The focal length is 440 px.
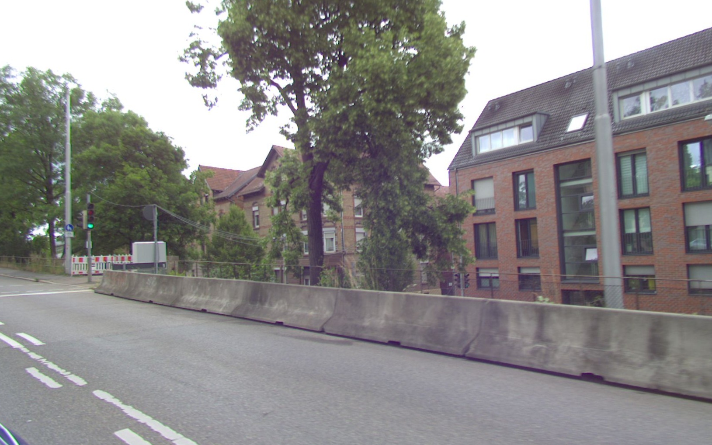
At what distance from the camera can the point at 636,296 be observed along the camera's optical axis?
20.8 metres

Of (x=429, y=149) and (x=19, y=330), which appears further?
(x=429, y=149)

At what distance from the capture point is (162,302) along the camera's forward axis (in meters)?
12.7

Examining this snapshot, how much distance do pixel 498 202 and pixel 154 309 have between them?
20322 millimetres

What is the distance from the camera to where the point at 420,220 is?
12.6 metres

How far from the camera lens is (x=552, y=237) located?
2388 cm

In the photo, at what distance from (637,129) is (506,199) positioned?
750 cm

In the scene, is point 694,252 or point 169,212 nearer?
point 694,252

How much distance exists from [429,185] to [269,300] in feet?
21.8

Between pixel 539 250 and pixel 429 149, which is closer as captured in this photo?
pixel 429 149

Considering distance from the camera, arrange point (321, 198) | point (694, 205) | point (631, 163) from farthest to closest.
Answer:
point (631, 163) > point (694, 205) > point (321, 198)

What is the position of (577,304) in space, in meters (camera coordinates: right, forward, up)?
(12.76, 24.68, -4.56)

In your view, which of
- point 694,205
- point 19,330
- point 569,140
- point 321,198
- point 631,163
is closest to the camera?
point 19,330

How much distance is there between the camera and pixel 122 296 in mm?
14625

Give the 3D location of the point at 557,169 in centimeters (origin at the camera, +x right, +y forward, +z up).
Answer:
(1131, 2423, 289)

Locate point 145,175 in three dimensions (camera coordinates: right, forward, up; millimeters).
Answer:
(-13943, 29339, 3003)

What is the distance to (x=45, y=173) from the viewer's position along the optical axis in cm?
3662

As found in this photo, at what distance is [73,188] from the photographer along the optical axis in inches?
1103

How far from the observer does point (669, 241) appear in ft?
65.1

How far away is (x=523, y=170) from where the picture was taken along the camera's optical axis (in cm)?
2531

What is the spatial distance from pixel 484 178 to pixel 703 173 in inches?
434

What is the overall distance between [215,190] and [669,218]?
47412 mm

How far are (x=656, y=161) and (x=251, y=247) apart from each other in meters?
21.7
